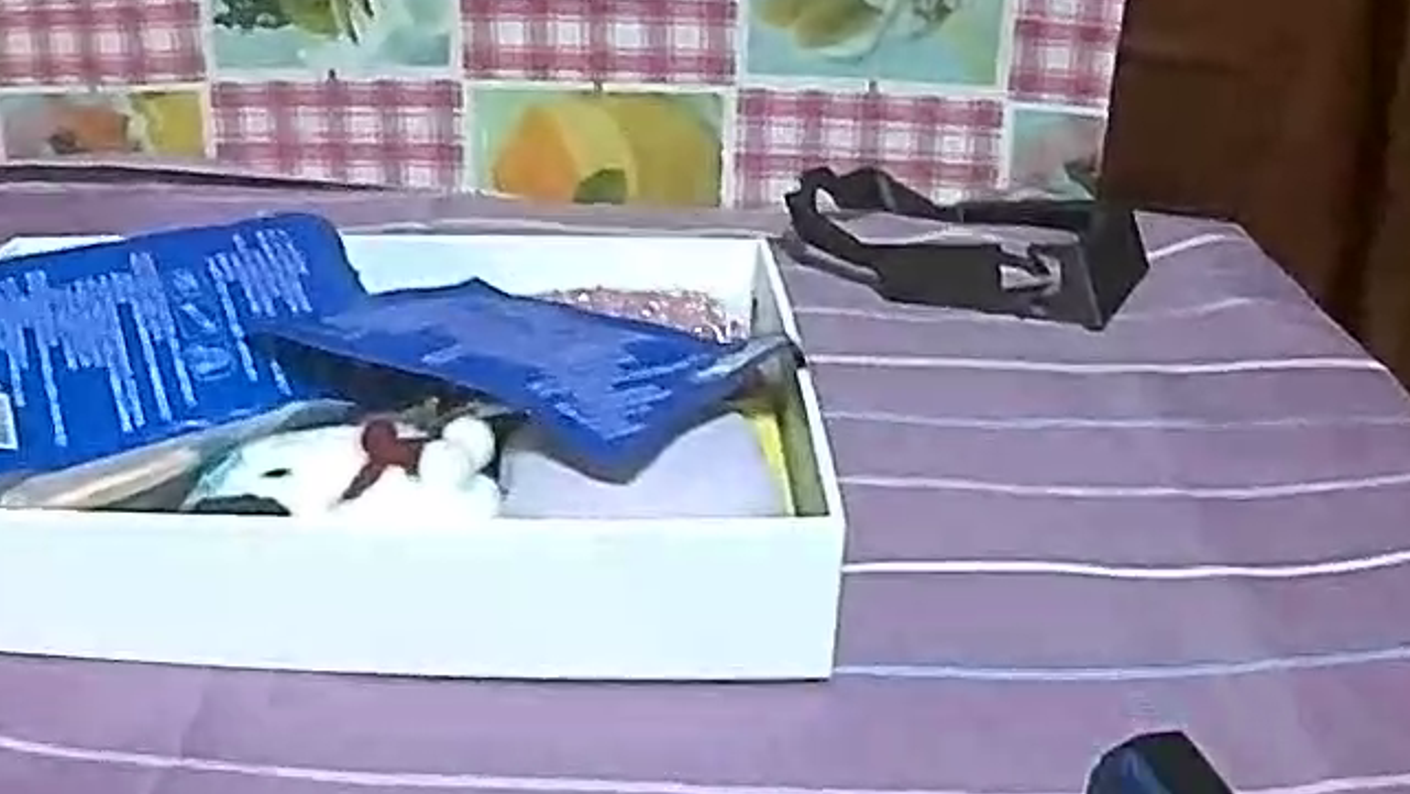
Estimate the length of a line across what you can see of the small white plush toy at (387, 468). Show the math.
Actual size: about 6.7 cm
Endpoints: (210, 468), (493, 468)
Size in pixels = 493 - 210 = 283 px
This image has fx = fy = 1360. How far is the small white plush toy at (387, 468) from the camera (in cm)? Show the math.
Depth = focal length * actual size / size in pixels = 1360 * 6.7 / 283 = 32.2 cm
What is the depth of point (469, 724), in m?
0.277
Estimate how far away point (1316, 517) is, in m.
0.330
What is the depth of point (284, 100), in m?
0.632
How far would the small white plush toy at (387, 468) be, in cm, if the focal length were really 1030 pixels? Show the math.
Depth = focal length * actual size / size in pixels = 1030 * 6.7 / 283 = 24.4 cm
